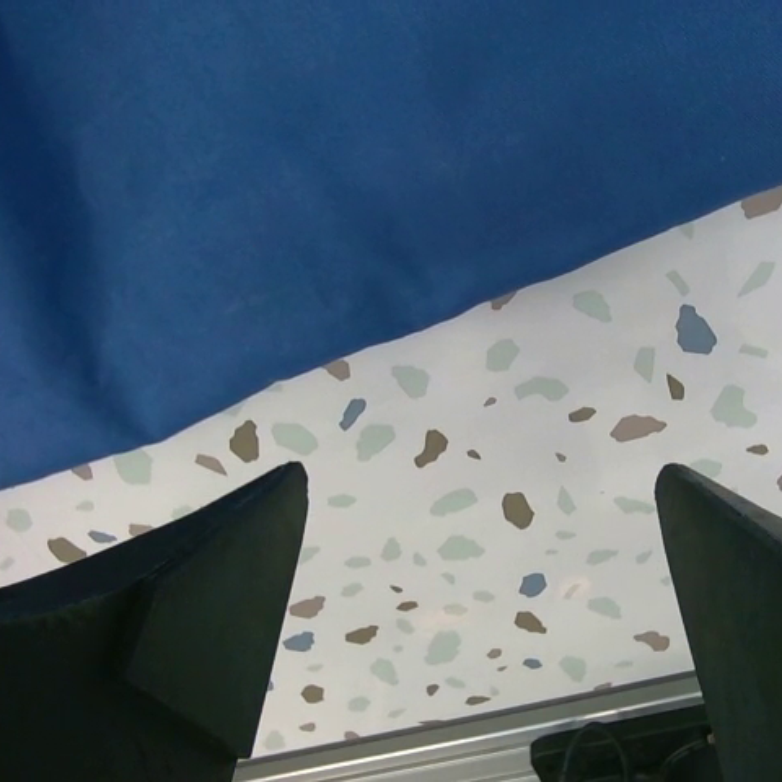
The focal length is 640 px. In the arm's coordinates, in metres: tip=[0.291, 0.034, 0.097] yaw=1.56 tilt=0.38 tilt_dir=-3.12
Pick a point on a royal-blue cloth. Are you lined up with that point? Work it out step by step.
Royal-blue cloth: pixel (215, 196)
Where the gripper would land: (487, 333)
Error right in the picture ≈ -0.084 m
Error up in the picture ≈ 0.049 m
Picture right, in the arm's axes = (cos(yaw), sin(yaw)) = (cos(1.56), sin(1.56)) = (0.011, 1.000)
Picture up, in the arm's axes = (-sin(yaw), cos(yaw)) = (-1.000, 0.011)
Move = error right · picture right + error up · picture up = -0.084 · (0.011, 1.000) + 0.049 · (-1.000, 0.011) = (-0.050, -0.083) m
Target = tip + move = (0.291, 0.034) + (-0.050, -0.083) = (0.241, -0.049) m
Distance to move = √((-0.050)² + (-0.083)²) = 0.097 m
Lined up (within 0.02 m)? 0.097 ≥ 0.02, so no
